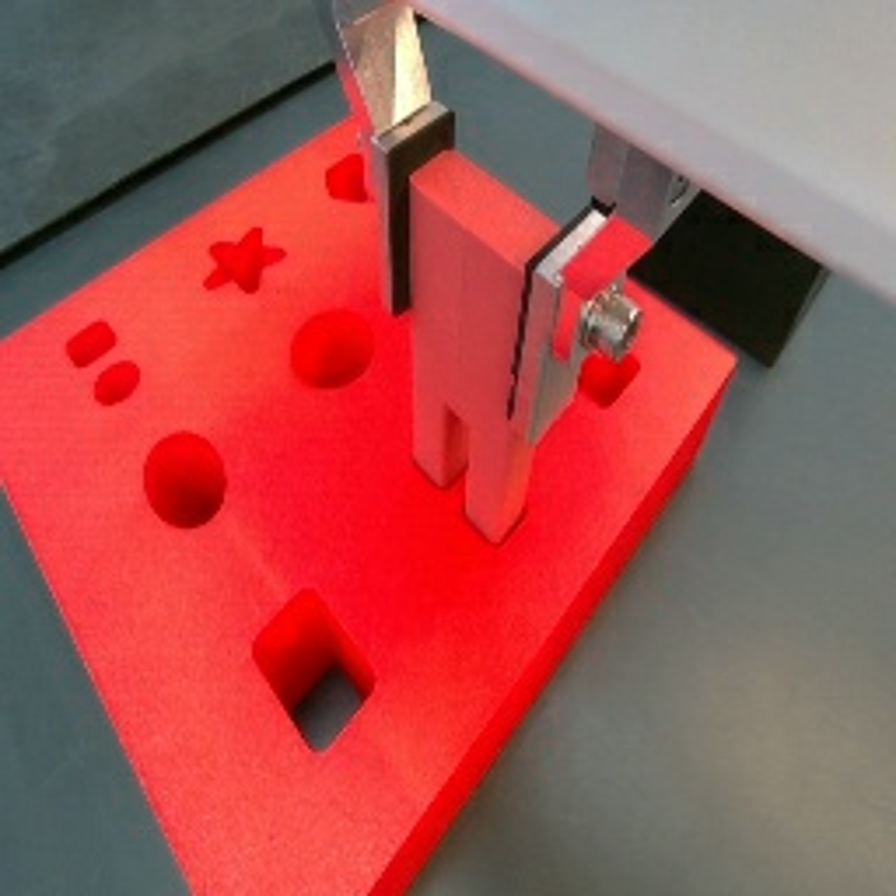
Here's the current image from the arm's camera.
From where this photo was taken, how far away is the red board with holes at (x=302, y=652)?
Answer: 19.2 cm
